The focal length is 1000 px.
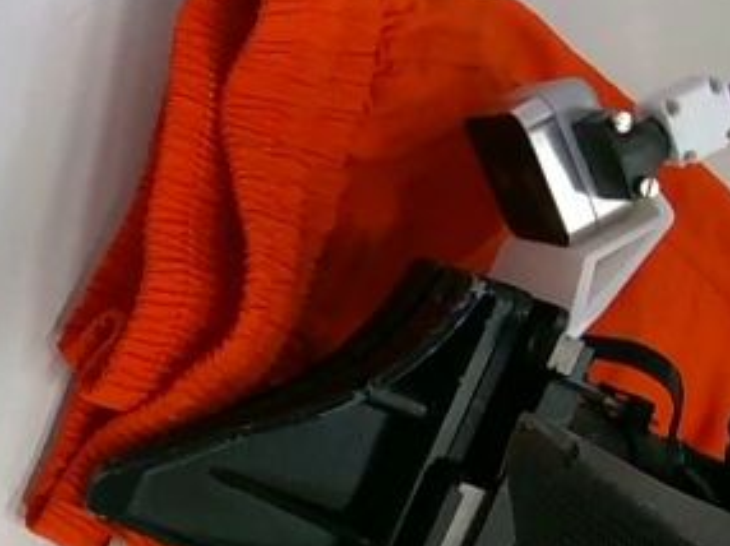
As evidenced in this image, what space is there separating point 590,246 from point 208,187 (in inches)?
4.03

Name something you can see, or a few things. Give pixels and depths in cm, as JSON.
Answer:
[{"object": "ribbed waistband", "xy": [261, 133], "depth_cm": 27.5}]

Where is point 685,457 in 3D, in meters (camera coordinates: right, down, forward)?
(0.083, 0.049, 0.273)

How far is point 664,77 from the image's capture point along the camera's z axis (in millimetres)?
528

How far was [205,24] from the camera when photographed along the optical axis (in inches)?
10.68

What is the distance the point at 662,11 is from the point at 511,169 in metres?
0.285

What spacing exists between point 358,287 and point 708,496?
4.86 inches

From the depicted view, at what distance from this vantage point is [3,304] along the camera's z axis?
0.259 meters

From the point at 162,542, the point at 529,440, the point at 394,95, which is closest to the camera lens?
the point at 529,440

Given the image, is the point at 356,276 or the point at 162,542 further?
the point at 356,276

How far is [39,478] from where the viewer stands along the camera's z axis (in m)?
0.264

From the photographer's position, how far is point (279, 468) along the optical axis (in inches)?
9.91

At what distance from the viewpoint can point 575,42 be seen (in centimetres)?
46.8

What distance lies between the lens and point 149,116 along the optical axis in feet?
0.969

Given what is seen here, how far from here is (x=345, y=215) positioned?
12.71 inches

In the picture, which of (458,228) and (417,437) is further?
(458,228)

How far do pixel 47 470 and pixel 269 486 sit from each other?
6.4 centimetres

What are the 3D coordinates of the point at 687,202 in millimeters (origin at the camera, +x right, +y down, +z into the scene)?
(143, -31, 475)
